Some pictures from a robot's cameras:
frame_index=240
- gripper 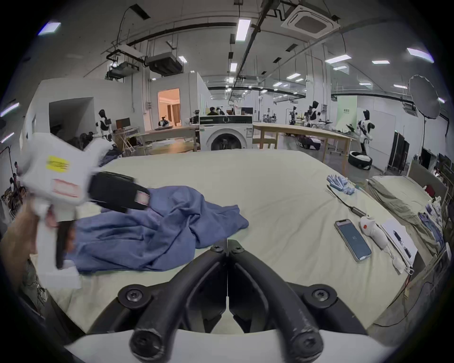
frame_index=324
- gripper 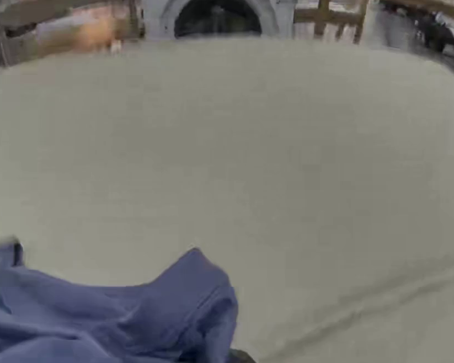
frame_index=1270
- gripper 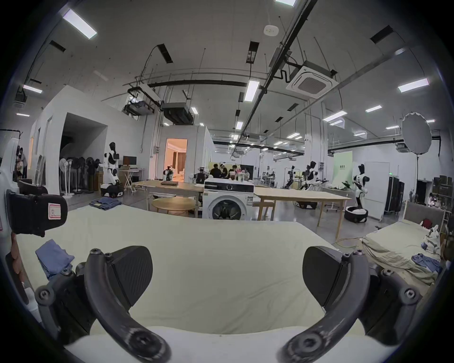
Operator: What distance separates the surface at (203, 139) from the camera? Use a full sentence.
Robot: The camera sees the surface at (203, 139) at a depth of 6.24 meters.
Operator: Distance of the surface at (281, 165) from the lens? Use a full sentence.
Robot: The surface at (281, 165) sits 7.80 meters from the camera.
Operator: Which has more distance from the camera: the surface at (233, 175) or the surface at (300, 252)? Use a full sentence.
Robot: From the camera's viewpoint, the farther of the surface at (300, 252) and the surface at (233, 175) is the surface at (233, 175).
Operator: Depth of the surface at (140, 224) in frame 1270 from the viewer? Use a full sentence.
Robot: As far as I can tell, the surface at (140, 224) in frame 1270 is 0.77 meters from the camera.
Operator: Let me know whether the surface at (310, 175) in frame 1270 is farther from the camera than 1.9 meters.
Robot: Yes.
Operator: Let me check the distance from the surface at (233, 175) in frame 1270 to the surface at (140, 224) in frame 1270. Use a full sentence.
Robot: The direct distance between the surface at (233, 175) in frame 1270 and the surface at (140, 224) in frame 1270 works out to 1.44 meters.
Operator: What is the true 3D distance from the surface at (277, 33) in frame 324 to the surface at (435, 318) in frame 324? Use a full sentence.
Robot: From the surface at (277, 33) in frame 324 to the surface at (435, 318) in frame 324 it is 1.19 meters.
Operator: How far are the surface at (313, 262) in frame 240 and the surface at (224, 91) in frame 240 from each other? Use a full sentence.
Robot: Going straight from the surface at (313, 262) in frame 240 to the surface at (224, 91) in frame 240 covers 8.43 meters.
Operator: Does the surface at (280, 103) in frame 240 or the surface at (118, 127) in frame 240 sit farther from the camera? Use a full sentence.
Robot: From the camera's viewpoint, the farther of the surface at (280, 103) in frame 240 and the surface at (118, 127) in frame 240 is the surface at (280, 103) in frame 240.
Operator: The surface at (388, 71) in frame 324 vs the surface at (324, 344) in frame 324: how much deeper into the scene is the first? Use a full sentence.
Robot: The camera's distance to the surface at (388, 71) in frame 324 is greater than its distance to the surface at (324, 344) in frame 324 by 0.44 meters.
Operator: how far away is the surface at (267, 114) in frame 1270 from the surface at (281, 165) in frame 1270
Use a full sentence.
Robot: Measured point to point, the surface at (281, 165) in frame 1270 and the surface at (267, 114) in frame 1270 are 3.62 meters apart.
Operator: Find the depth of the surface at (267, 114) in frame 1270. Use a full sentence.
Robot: Relative to the camera, the surface at (267, 114) in frame 1270 sits at a depth of 8.13 meters.
